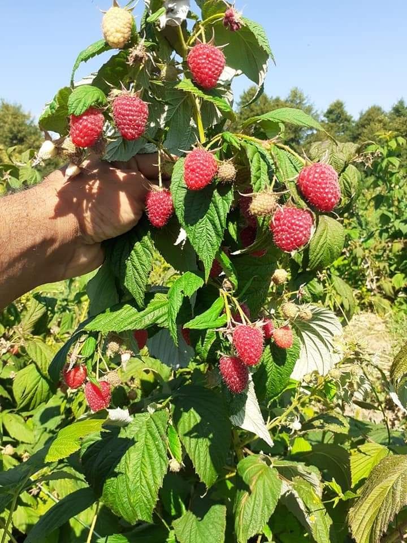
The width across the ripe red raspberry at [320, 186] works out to 2 centimetres.
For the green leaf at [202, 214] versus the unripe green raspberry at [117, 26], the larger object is the green leaf.
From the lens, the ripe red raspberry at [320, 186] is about 42 centimetres away.
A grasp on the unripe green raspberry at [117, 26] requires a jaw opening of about 2 centimetres.
